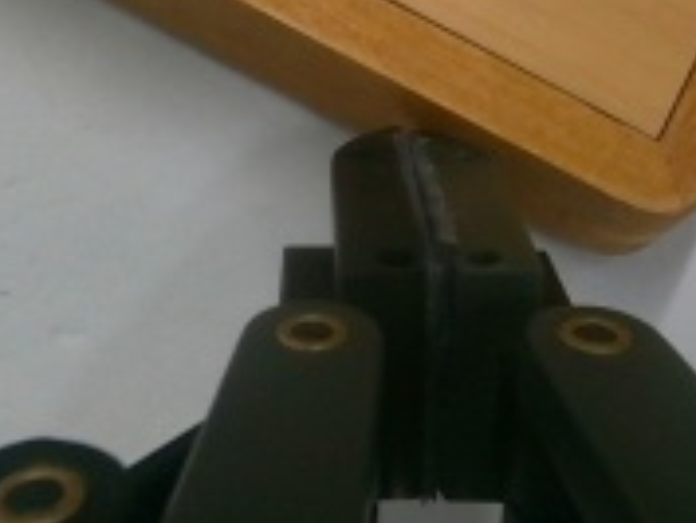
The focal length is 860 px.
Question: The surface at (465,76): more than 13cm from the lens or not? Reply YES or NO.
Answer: NO.

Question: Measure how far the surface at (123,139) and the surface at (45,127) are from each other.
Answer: The 3D distance between the surface at (123,139) and the surface at (45,127) comes to 1.1cm.

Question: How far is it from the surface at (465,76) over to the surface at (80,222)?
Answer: The 3D distance between the surface at (465,76) and the surface at (80,222) comes to 5.4cm.

